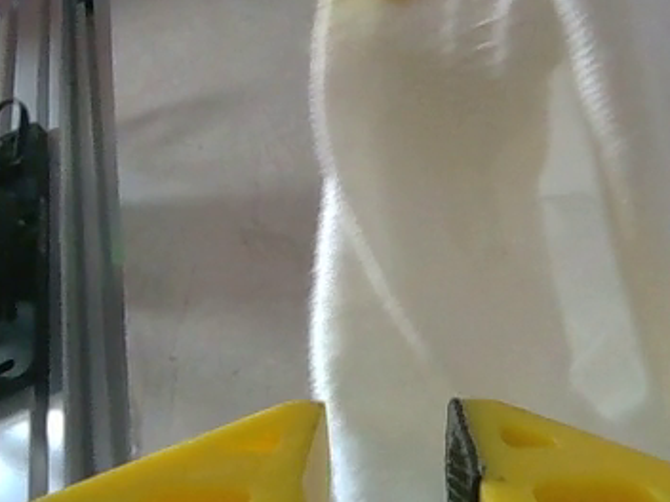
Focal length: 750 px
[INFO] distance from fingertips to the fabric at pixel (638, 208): 44 mm
